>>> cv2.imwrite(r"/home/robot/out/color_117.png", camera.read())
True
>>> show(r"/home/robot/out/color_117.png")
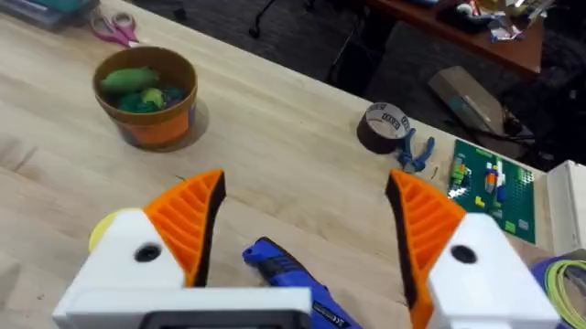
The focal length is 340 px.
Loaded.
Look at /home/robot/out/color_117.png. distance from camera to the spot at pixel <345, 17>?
223.4 centimetres, roughly.
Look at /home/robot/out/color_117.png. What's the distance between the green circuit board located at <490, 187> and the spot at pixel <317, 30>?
Close to 174.3 centimetres.
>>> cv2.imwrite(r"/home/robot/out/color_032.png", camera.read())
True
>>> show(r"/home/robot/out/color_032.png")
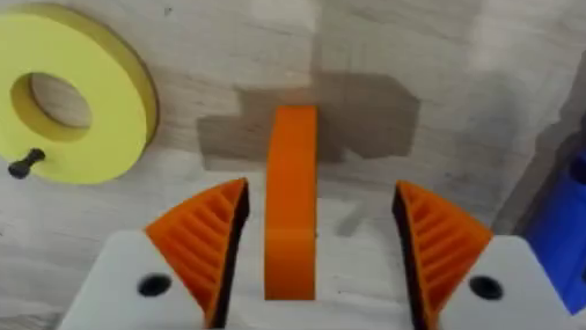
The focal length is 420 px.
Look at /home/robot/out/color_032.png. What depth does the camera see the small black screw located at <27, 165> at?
It's about 21.2 centimetres away.
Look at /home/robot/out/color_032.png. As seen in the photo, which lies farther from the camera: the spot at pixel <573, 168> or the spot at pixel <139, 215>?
The spot at pixel <139, 215>, I'd say.
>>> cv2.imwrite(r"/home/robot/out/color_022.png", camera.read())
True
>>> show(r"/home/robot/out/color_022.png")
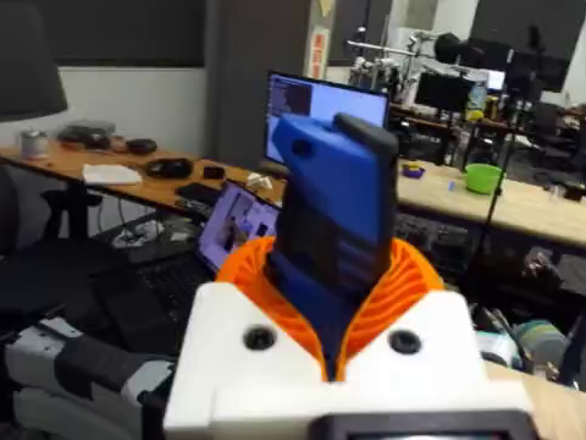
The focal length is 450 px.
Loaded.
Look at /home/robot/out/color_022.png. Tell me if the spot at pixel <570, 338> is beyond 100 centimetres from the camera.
yep
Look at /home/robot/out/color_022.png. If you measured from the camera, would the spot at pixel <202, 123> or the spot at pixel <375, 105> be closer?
The spot at pixel <375, 105> is closer.
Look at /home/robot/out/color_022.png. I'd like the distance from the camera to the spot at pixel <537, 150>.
555.3 centimetres.
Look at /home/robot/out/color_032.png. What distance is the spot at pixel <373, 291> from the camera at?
29.0 centimetres, roughly.
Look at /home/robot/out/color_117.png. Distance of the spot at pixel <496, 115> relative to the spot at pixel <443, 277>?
Just about 184.4 centimetres.
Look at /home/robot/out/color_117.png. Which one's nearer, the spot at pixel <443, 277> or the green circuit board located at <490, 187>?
The spot at pixel <443, 277>, I think.
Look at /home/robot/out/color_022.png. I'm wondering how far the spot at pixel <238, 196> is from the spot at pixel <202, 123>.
Around 239.0 centimetres, point to point.
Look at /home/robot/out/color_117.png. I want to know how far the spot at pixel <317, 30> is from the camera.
210.3 centimetres from the camera.
